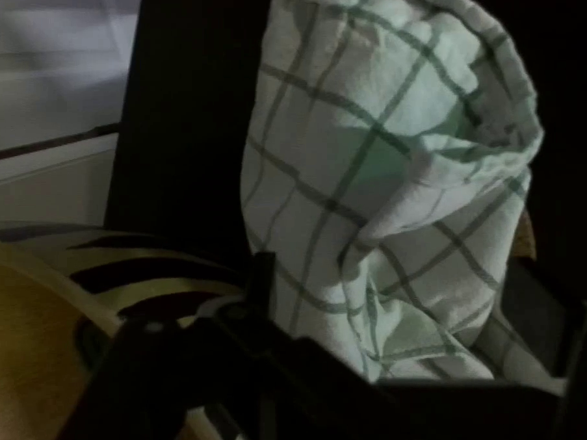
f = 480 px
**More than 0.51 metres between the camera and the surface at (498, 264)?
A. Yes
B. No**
B

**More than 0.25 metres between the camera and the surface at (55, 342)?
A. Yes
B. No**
A

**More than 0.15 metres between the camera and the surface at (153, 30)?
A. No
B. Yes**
B

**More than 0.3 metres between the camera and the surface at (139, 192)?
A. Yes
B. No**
A

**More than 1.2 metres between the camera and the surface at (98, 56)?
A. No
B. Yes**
A

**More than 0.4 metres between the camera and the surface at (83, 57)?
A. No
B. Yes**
B

